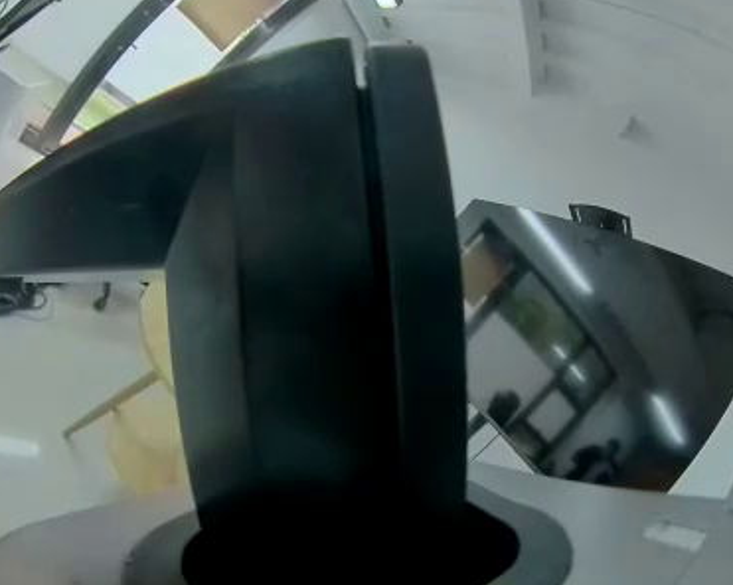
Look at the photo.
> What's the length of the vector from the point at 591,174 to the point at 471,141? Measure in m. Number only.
0.71
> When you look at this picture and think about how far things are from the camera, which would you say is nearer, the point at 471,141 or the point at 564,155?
point at 564,155
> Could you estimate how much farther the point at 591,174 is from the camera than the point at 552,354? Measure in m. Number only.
0.56
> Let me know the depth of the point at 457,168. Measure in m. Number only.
1.65
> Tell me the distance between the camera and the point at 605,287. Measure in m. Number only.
0.73
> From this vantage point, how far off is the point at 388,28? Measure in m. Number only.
2.12
